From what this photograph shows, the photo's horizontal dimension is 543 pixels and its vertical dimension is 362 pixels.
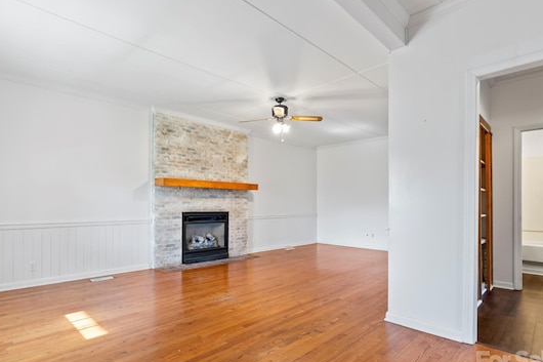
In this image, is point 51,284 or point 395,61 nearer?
point 395,61

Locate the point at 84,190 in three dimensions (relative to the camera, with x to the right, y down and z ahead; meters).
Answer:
(-3.04, 0.15, 4.50)

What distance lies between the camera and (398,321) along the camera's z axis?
292 cm

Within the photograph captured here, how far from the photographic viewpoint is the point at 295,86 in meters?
4.36

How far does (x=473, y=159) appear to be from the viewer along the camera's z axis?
261 centimetres

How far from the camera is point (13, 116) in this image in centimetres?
390

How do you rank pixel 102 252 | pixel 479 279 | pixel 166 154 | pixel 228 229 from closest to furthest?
pixel 479 279 → pixel 102 252 → pixel 166 154 → pixel 228 229

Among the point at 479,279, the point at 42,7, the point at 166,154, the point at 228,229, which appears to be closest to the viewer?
the point at 42,7

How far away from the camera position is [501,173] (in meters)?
4.34

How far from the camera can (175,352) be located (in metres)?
2.27

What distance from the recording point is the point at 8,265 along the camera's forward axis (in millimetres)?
3733

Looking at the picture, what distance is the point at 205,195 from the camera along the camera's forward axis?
611 centimetres

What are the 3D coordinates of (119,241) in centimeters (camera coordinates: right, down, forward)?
(-266, 106, 484)

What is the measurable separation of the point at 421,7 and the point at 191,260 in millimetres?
5206

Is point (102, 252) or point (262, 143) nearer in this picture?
point (102, 252)

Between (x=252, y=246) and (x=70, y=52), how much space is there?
5321 millimetres

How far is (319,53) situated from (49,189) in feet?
13.9

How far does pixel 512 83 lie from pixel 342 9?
3260 mm

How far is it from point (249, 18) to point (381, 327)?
3.20 m

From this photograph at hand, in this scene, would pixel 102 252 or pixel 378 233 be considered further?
pixel 378 233

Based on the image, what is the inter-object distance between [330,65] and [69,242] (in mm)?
4583

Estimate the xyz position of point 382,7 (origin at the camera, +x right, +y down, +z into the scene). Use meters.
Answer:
(0.94, -1.48, 2.62)

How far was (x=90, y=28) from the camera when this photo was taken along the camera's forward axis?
2.84 m
